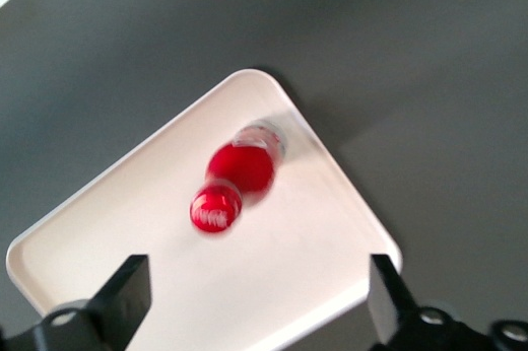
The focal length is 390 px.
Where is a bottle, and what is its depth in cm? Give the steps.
Position in the image: (240, 173)
Edges: (215, 153), (257, 200)
Size in the image = √((257 - 215)² + (200 - 153)²) = 63 px
True size ≈ 4.5 cm
Depth = focal length · true size / size in the image = 390 · 4.5 / 63 = 27.9 cm
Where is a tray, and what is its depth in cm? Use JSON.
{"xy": [242, 291], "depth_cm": 41.2}
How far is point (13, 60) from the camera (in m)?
0.390
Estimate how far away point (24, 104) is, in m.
0.396
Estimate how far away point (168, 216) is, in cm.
40.3
